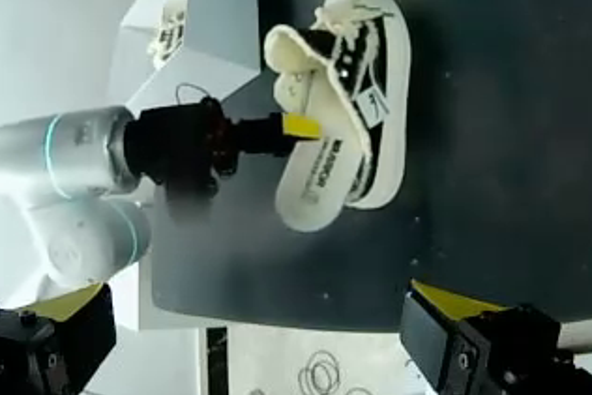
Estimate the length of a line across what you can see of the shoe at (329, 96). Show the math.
True size ~ 13.5 cm
Edge pixels: (276, 96), (407, 96)
Size in pixels = 407 - 276 = 131 px
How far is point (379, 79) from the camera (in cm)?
37.2
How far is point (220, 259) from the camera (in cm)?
61.7
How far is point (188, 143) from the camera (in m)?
0.369
